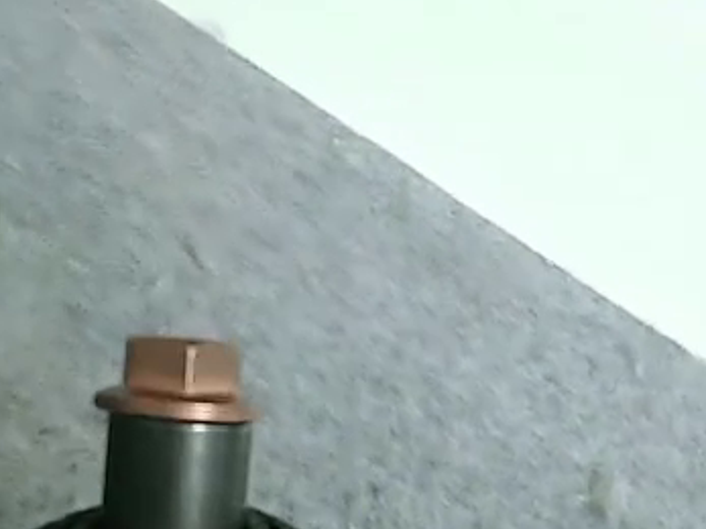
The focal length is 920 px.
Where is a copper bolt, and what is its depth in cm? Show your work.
Pixel: (184, 379)
Edges: (173, 420), (180, 339)
Span in pixels = √((180 − 173)² + (420 − 339)²) = 81 px
Real span ≈ 1.0 cm
Distance from the camera = focal length × real span ÷ span in pixels = 920 × 1.0 ÷ 81 = 11.4 cm
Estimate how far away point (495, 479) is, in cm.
30.7
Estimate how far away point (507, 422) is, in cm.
33.3
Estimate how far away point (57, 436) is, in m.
0.243
